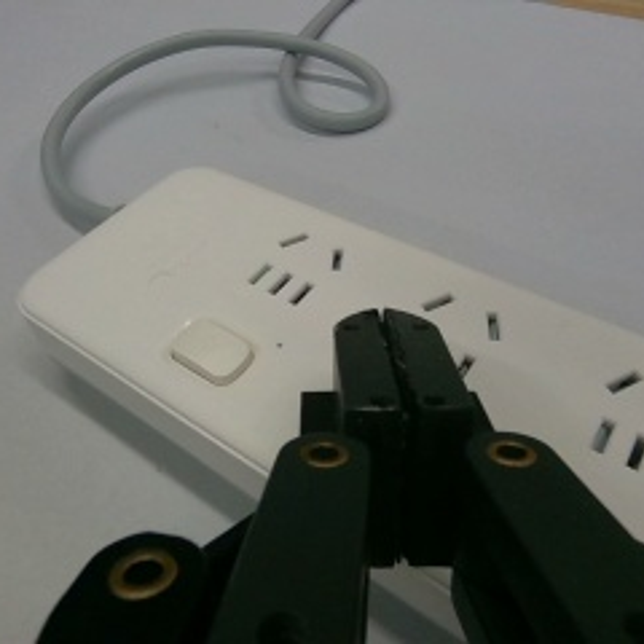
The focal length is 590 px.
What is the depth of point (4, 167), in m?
0.236
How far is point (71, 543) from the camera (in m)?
0.129
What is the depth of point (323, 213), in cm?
15.7
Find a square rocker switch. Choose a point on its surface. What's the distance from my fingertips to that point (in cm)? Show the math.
Where the fingertips would meet: pixel (375, 355), depth ≈ 11.2 cm
Square rocker switch: pixel (213, 352), depth ≈ 12.6 cm
Forward = object depth - fingertip depth = 12.6 - 11.2 = 1.4 cm
Right of the fingertips ≈ -3.4 cm
Down from the fingertips ≈ 0.0 cm
Distance = sqrt(forward^2 + right^2 + down^2) = sqrt(1.4^2 + (-3.4)^2 + 0.0^2) = 3.7 cm
